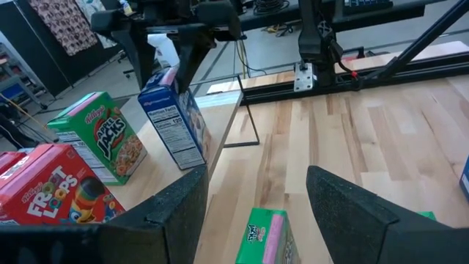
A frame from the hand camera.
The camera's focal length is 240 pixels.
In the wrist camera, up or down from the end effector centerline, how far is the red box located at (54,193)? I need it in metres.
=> down: 0.065
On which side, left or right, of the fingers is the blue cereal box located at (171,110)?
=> left
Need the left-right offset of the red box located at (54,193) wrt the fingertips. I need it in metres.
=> left: 0.172
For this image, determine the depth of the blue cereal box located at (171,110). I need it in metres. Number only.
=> 0.277
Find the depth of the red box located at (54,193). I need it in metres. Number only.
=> 0.208
